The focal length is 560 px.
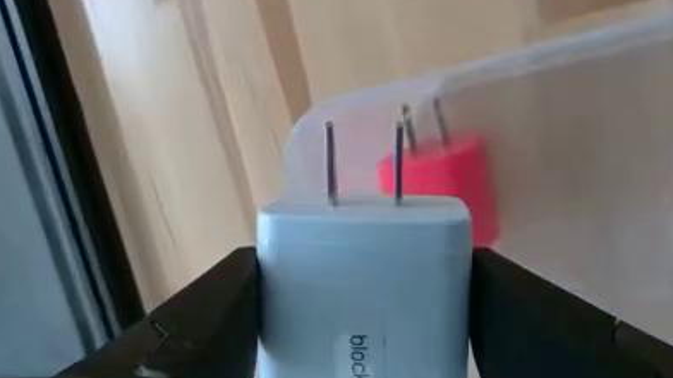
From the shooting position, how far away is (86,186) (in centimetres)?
30.7

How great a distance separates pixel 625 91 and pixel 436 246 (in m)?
0.128

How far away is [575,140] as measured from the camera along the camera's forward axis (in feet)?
0.642

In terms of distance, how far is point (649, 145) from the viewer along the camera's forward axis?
18.6 cm

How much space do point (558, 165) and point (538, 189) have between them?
0.038 feet

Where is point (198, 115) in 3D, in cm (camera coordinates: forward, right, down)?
(26.5, -6.6, -3.5)

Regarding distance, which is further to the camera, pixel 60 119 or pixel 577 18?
pixel 60 119

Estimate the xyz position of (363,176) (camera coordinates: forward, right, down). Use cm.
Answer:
(23.3, 1.1, -0.5)

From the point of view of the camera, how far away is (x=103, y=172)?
12.03 inches

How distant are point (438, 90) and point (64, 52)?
20.4cm

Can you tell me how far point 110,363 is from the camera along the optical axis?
6.3 cm

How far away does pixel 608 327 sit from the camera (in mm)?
73

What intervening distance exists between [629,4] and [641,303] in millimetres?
105

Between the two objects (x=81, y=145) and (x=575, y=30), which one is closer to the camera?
(x=575, y=30)

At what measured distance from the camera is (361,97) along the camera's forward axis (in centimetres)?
22.6

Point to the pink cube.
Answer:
(440, 189)

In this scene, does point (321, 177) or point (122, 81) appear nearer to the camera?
point (321, 177)

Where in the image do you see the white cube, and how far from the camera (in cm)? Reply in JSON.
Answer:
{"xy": [366, 318], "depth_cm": 9.6}

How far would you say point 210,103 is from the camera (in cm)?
26.0
